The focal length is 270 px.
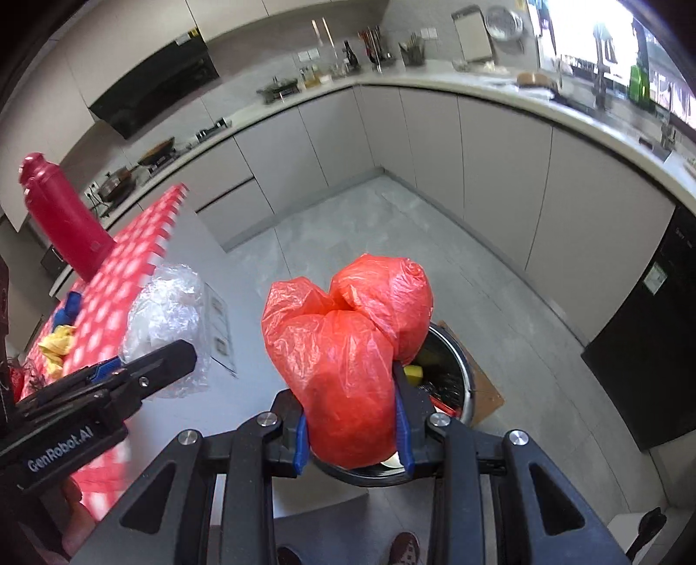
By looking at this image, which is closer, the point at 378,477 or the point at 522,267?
the point at 378,477

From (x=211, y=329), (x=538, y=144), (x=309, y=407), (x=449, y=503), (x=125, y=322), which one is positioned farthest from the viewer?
(x=538, y=144)

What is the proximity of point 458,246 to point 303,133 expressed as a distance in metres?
1.18

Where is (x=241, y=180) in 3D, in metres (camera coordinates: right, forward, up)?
(-0.712, 1.514, 0.779)

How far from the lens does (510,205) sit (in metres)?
0.88

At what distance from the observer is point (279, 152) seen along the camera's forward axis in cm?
149.0

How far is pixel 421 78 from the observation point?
856 mm

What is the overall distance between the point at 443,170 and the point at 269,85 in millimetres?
1380

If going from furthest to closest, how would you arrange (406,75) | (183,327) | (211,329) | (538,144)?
(406,75) → (538,144) → (211,329) → (183,327)

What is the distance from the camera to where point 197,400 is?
0.28 metres

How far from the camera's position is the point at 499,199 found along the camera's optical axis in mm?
927

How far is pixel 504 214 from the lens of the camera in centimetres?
94.9

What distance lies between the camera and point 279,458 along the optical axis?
0.06 m

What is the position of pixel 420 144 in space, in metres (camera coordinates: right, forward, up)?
(0.370, 1.202, 0.817)

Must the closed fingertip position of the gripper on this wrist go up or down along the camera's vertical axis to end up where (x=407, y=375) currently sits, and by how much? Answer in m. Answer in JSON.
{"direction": "down", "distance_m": 0.093}

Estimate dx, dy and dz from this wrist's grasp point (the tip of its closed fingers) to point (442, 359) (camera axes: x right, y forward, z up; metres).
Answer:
(0.130, 0.232, -0.050)

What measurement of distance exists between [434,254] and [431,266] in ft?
0.28

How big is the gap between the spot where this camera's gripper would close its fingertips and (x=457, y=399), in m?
0.26

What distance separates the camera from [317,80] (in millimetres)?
1496

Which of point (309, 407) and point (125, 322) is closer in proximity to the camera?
point (309, 407)

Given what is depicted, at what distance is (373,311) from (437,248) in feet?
4.37

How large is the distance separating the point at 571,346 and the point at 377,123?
64.65 inches

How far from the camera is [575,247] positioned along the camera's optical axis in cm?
65.3

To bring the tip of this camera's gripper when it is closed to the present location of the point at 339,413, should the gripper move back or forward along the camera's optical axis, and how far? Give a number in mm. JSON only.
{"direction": "back", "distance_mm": 44}

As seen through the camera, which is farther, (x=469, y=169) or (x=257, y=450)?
(x=469, y=169)

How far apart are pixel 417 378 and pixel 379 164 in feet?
5.94

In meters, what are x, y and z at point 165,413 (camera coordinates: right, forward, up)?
(-0.191, 0.208, -0.117)
